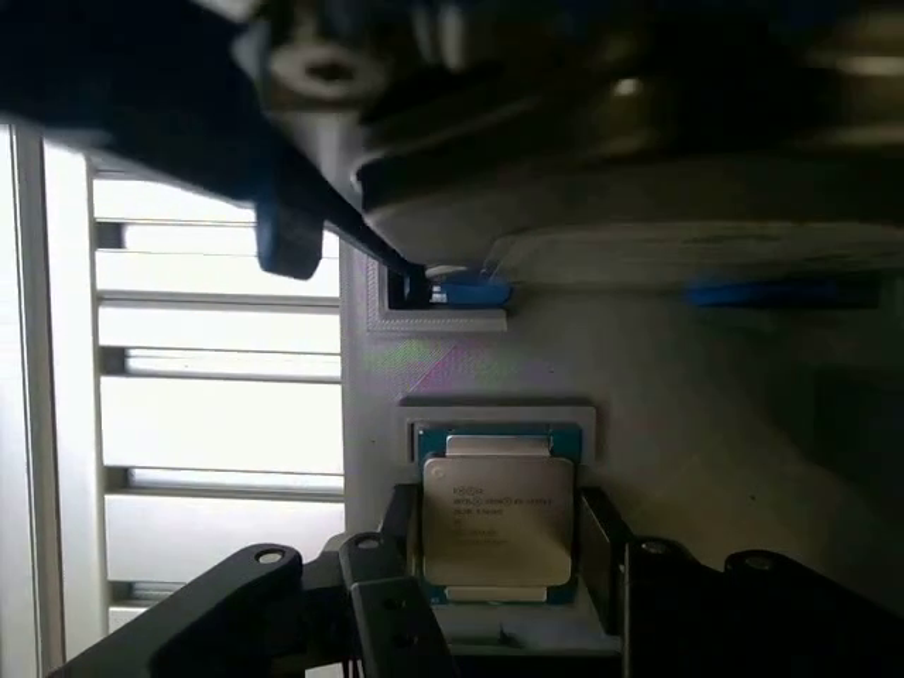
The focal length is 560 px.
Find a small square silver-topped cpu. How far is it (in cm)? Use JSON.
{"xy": [497, 512], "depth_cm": 14.5}
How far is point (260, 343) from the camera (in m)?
0.18
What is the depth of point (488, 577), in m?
0.14
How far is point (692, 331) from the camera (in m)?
0.17
